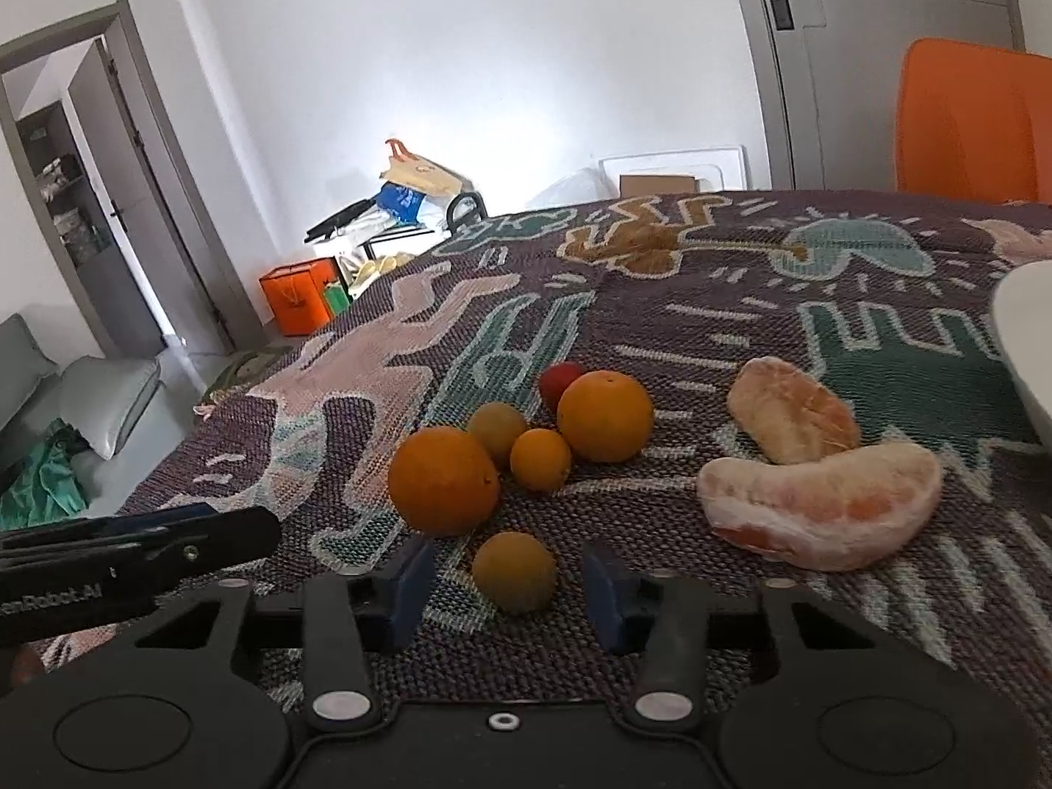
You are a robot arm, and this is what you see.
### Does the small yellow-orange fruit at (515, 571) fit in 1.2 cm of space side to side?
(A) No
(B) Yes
A

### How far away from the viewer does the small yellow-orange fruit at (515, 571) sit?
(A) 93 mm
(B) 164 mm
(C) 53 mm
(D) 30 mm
B

